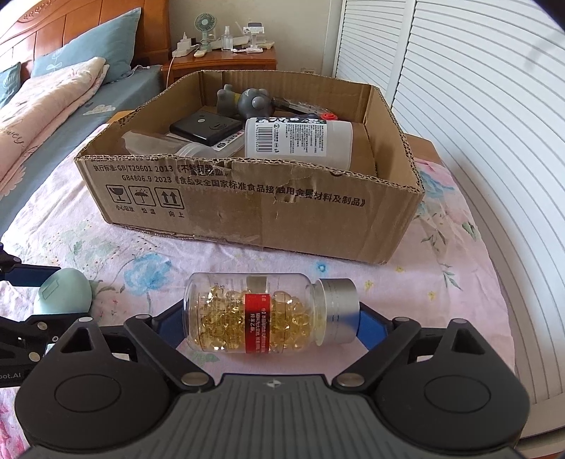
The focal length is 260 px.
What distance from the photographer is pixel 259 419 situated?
0.145ft

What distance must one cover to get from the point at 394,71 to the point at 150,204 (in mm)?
703

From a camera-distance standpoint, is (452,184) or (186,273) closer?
(186,273)

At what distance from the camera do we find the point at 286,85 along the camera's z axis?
31.3cm

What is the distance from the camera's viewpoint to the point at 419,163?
11.57 inches

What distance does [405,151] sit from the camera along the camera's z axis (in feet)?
0.55

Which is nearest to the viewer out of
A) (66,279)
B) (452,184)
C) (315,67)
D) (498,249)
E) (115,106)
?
(66,279)

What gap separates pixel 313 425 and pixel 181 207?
0.16 meters

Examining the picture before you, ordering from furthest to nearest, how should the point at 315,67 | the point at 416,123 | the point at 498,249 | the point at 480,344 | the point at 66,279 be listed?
the point at 315,67 → the point at 416,123 → the point at 498,249 → the point at 66,279 → the point at 480,344

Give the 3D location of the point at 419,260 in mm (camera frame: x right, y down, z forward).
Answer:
(122, 15, 197)

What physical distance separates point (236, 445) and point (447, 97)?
1.904 ft

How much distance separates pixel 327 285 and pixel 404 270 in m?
0.10

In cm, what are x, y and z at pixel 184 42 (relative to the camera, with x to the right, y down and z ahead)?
(-40.5, -90.7, 88.8)

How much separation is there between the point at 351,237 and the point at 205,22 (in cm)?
124.2

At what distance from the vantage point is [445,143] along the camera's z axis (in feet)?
1.35

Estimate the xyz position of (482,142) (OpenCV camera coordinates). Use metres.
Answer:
(0.343, -0.164, 0.309)

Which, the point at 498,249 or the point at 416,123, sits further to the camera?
the point at 416,123

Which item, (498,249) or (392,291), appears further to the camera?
(498,249)

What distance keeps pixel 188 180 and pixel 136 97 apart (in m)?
0.86

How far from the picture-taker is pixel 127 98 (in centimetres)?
67.8

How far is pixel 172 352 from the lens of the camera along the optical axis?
6.7 cm

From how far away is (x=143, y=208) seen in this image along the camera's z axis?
184mm

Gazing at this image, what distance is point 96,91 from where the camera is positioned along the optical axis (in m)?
0.72
